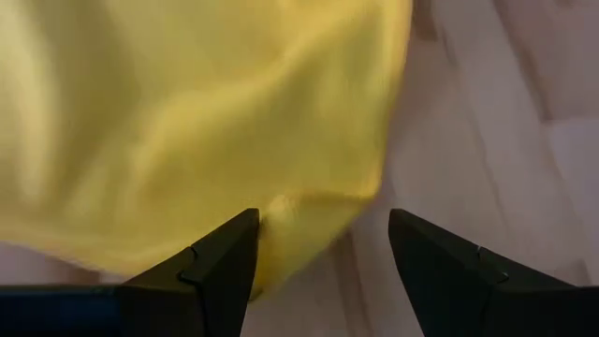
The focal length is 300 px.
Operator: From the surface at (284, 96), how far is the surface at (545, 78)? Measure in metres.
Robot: 0.159
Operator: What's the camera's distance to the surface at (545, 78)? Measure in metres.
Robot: 0.178
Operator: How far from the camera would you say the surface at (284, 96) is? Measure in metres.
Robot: 0.137
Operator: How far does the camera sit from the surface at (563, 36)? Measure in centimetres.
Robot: 18.8
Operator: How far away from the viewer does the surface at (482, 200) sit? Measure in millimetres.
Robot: 151
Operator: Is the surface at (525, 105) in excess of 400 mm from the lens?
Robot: No
